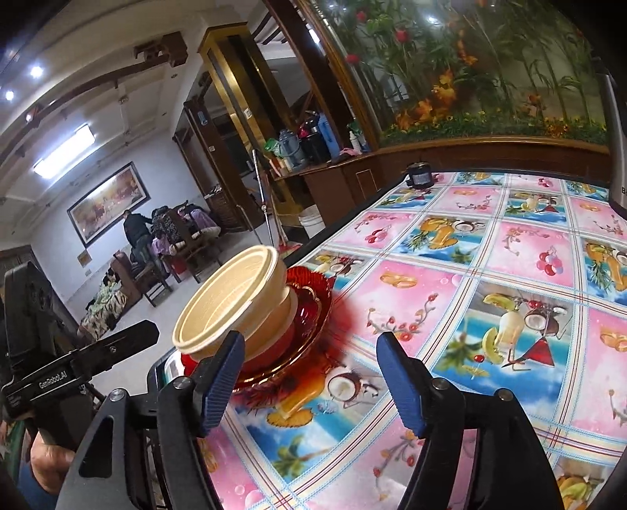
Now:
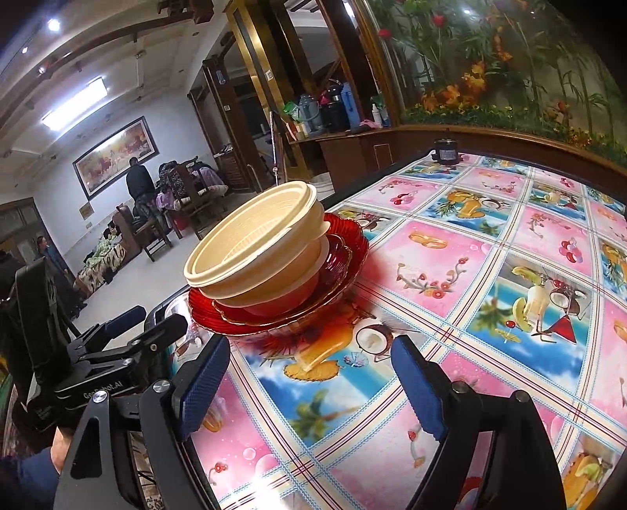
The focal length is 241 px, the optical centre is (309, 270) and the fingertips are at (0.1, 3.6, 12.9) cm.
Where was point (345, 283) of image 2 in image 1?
[313, 337]
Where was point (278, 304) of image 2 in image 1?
[259, 359]
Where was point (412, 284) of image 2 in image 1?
[381, 329]
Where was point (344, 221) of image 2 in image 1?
[313, 273]
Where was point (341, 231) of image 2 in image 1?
[311, 283]
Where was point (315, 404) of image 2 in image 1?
[293, 447]
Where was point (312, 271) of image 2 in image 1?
[284, 328]
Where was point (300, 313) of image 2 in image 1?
[278, 367]
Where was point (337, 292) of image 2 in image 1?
[306, 348]
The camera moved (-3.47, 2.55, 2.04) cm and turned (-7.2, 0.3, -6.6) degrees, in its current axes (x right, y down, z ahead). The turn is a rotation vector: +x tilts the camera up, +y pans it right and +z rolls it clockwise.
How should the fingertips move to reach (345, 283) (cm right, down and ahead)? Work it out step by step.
Same point in image 1: (313, 337)
Lens distortion: small
Without the rotation = (313, 337) rotated by (7.2, -0.3, 6.6) degrees = (306, 305)
Disparity in x = 306 − 345 = -39 px
Pixels from centre = 306 − 309 = -3 px
Depth = (focal length × move right − pixels from centre × move ahead) ÷ disparity = (241 × (-3.47) − (-3) × 2.04) ÷ (-39) = (-836.27 − (-6.12)) ÷ (-39) = -830.15 ÷ (-39) = 21.3 cm
Right of the camera = (x − centre x) × depth ÷ focal length = (345 − 309) × 21.3 ÷ 241 = 3.2 cm
Down from the camera = (y − centre y) × depth ÷ focal length = (283 − 270) × 21.3 ÷ 241 = 1.1 cm
Offset = (right, down, depth) − fingertips = (3.2, 1.1, 21.3) − (0.1, 3.6, 12.9) = (3.1, -2.5, 8.4) cm
Between the fingers? no
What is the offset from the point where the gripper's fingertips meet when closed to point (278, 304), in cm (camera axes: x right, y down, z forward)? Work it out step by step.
Same point in image 1: (259, 359)
Lens distortion: too large to triangulate
Estimated depth ≈ 20.2 cm
Right of the camera = (x − centre x) × depth ÷ focal length = (278 − 309) × 20.2 ÷ 241 = -2.6 cm
Down from the camera = (y − centre y) × depth ÷ focal length = (304 − 270) × 20.2 ÷ 241 = 2.8 cm
Offset = (right, down, depth) − fingertips = (-2.6, 2.8, 20.2) − (0.1, 3.6, 12.9) = (-2.7, -0.8, 7.3) cm
Between the fingers? no
